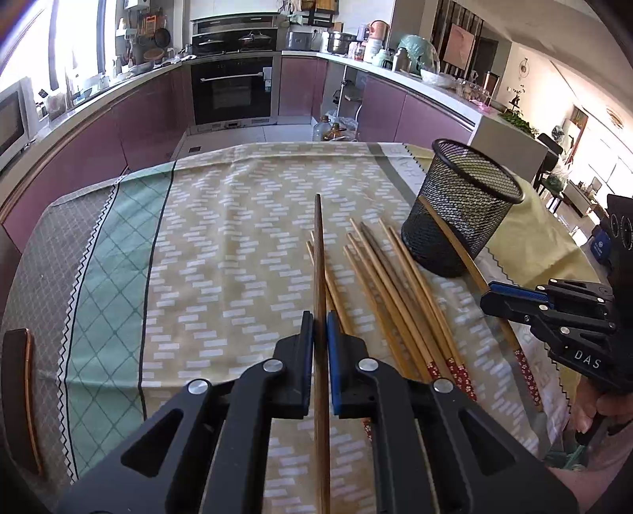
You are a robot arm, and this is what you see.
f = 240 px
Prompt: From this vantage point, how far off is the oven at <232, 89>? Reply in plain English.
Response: The oven at <232, 89> is at a depth of 173.9 cm.

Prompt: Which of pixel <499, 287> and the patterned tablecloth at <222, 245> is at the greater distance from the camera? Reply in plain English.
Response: Between pixel <499, 287> and the patterned tablecloth at <222, 245>, the more distant from the lens is the patterned tablecloth at <222, 245>.

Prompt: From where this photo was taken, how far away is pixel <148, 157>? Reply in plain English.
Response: From the look of it, pixel <148, 157> is 106.6 cm from the camera.

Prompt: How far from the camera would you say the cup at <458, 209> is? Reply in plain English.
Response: The z-distance from the camera to the cup at <458, 209> is 15.9 cm.

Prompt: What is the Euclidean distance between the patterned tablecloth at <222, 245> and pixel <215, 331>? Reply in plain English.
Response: The vector from the patterned tablecloth at <222, 245> to pixel <215, 331> has a length of 7.7 cm.

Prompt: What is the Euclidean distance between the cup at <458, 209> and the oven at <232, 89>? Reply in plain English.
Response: A straight line from the cup at <458, 209> to the oven at <232, 89> would be 234.0 cm long.

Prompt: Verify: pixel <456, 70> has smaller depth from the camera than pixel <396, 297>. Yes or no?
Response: No

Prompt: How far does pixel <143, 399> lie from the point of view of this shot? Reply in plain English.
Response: The estimated depth of pixel <143, 399> from the camera is 10.5 cm.

